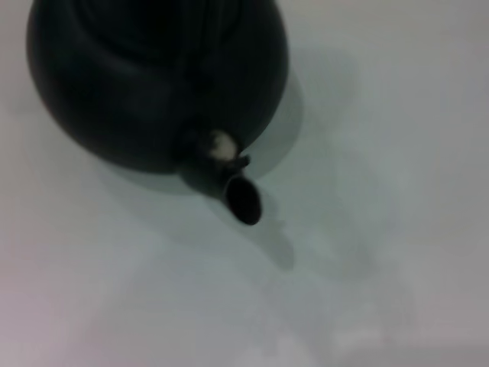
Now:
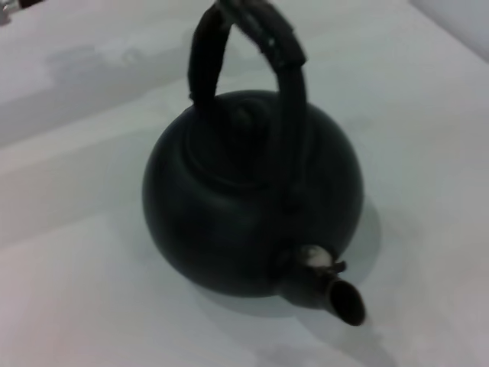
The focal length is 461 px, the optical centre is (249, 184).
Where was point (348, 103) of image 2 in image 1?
out of view
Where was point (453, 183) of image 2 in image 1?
[385, 74]
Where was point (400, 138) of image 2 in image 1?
[343, 15]
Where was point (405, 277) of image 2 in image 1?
[317, 169]
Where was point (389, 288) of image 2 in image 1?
[299, 178]
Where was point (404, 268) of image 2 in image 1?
[318, 159]
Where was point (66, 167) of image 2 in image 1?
out of view
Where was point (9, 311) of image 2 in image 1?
out of view
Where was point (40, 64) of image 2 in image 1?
out of view
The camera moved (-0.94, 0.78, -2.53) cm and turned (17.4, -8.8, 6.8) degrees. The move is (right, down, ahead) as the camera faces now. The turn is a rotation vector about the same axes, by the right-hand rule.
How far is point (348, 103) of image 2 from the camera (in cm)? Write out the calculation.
Same point in image 1: out of view, so can't triangulate
Depth by eye ≈ 36.6 cm
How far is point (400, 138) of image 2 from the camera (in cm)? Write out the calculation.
Same point in image 1: (343, 15)
Lens distortion: small
Corrected for the turn = (343, 15) rotated by (-17.4, 8.8, -6.8) degrees = (399, 145)
Parallax in y = 145 - 138 = 7 px, too small to triangulate
Depth by eye ≈ 33.9 cm
